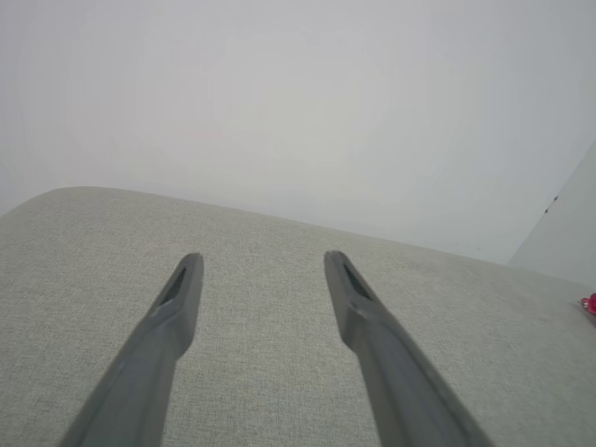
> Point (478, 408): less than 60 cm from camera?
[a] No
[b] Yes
[b]
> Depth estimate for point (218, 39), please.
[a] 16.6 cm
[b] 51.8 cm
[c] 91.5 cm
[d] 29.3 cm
[b]
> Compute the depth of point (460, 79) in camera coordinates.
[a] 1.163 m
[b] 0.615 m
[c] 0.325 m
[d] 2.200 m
[b]
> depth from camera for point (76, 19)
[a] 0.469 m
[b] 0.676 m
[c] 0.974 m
[a]
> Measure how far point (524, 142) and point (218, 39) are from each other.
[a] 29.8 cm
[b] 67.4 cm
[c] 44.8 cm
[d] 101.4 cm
[b]
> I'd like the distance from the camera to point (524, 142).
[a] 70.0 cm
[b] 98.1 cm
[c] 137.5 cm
[a]
